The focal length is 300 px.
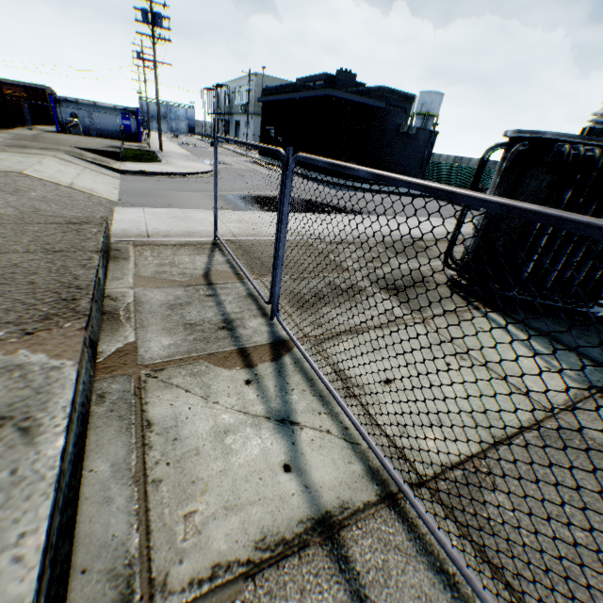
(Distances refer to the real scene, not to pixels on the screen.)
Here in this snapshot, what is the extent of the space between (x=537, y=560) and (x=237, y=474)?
2.16 meters

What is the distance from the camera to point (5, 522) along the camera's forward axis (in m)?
1.44

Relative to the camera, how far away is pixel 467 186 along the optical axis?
3369 cm

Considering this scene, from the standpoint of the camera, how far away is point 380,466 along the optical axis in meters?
2.52

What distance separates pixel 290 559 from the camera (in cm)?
188

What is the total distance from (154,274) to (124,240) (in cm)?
186

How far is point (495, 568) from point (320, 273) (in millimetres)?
4811

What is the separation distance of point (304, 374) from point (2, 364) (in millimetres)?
2584

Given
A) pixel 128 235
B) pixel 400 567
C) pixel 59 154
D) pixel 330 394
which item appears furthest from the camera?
pixel 59 154

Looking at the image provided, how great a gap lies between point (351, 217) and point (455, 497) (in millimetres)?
10417

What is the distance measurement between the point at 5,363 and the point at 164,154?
24881 millimetres

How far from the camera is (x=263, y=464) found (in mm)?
2396

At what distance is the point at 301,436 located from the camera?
105 inches

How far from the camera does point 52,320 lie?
283cm

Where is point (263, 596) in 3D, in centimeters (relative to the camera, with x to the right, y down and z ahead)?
(-22, 168, 171)

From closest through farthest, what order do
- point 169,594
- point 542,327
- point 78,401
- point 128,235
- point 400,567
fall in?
point 169,594 < point 400,567 < point 78,401 < point 542,327 < point 128,235

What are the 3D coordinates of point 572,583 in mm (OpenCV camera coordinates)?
(1770, 1844, 1970)

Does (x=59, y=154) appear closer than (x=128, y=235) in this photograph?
No

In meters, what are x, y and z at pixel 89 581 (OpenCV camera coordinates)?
(-1.17, 1.55, 1.67)

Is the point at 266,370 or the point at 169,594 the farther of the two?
the point at 266,370

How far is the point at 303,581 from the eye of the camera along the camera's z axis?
5.89 ft

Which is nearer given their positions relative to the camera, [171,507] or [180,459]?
[171,507]

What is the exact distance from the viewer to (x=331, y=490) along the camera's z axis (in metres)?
2.29
